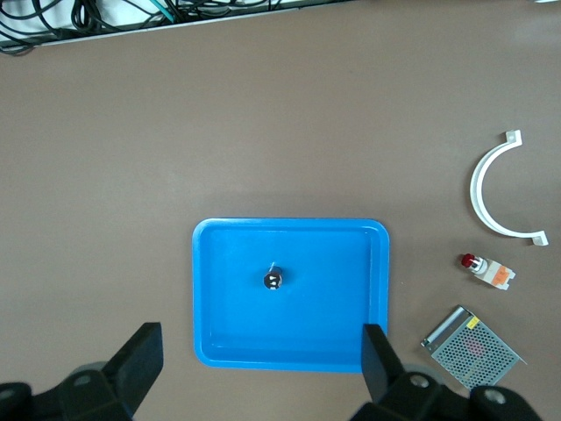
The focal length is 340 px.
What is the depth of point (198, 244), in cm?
58.8
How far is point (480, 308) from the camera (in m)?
0.593
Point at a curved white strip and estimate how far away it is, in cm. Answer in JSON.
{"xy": [513, 142], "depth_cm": 55.7}
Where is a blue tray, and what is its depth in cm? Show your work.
Pixel: (302, 324)
Endpoints: (194, 294), (387, 296)
Size in pixels = sqrt((387 - 194)^2 + (296 - 294)^2) = 193 px
Physical size ≈ 33.2 cm
Distance = focal length * physical size / size in pixels = 340 * 33.2 / 193 = 58.5 cm
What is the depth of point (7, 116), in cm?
62.5
